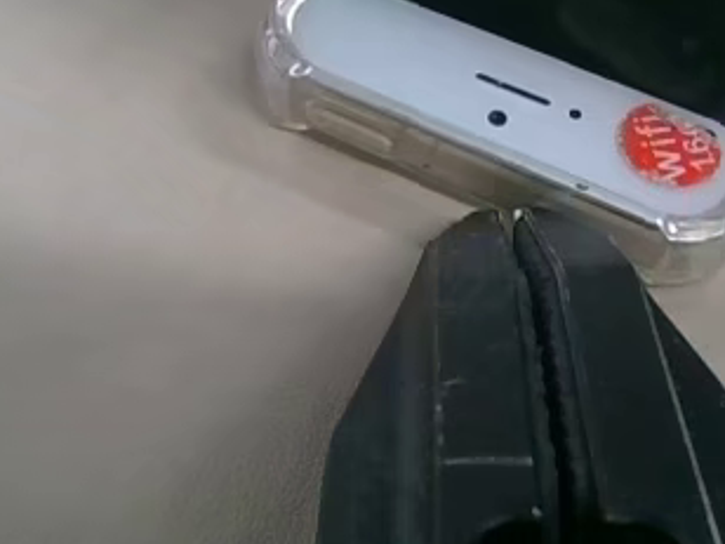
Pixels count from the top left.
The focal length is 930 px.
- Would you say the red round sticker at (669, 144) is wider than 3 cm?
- No
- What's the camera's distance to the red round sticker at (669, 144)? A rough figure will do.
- 11 cm
